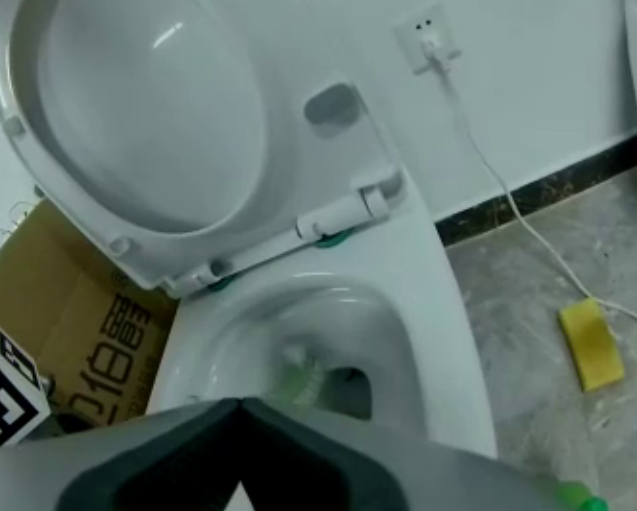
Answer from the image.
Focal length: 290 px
(1) Determine whether the white toilet bowl near 430,329 is located at a distance greater than 18 in from the camera. Write 1 for yes and 0 for no.
Solution: 0
(2) Seen from the camera, which is farther off, the surface at 219,50 or the surface at 377,158?
Solution: the surface at 377,158
(3) Straight-line distance, the surface at 377,158 to the white toilet bowl near 430,329?
Solution: 5.4 in
